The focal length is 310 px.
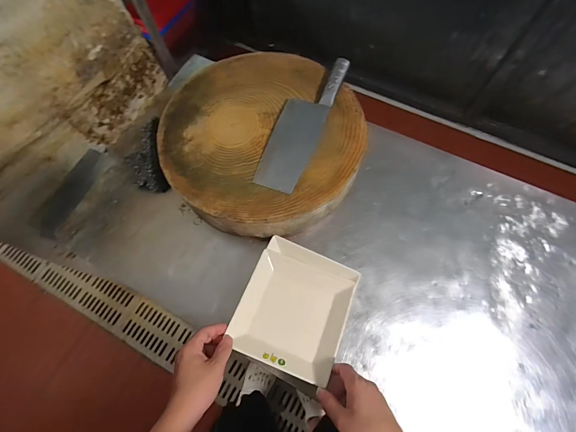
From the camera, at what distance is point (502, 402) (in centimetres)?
53.4

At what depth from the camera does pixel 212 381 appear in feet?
1.480

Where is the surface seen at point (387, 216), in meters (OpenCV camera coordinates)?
(0.211, 0.001, 0.649)

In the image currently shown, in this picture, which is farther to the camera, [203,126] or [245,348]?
[203,126]

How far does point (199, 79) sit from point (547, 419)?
3.040ft

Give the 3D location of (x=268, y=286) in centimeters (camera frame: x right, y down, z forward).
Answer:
(-3.8, 13.5, 58.7)

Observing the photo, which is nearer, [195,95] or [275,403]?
[195,95]

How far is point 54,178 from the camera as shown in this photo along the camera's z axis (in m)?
0.653

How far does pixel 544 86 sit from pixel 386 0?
0.841 meters

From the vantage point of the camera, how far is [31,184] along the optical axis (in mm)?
615

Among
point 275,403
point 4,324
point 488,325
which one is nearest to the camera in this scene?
point 488,325

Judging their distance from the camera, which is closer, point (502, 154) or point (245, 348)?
point (245, 348)

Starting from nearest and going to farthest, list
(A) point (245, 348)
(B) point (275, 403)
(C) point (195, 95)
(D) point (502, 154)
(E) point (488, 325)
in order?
(A) point (245, 348) → (E) point (488, 325) → (C) point (195, 95) → (B) point (275, 403) → (D) point (502, 154)

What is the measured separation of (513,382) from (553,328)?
0.440 ft

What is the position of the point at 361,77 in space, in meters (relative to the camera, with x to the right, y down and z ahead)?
(0.447, -0.845, 1.860)

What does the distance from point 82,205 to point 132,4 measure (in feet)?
3.443

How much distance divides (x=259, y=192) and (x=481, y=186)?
501 mm

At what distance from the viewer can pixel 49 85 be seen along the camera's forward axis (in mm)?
575

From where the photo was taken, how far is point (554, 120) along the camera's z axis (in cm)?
150.9

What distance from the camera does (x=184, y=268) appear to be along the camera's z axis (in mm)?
646

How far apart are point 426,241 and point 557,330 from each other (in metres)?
0.280

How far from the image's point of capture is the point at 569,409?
528 millimetres

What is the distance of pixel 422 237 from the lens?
0.637m
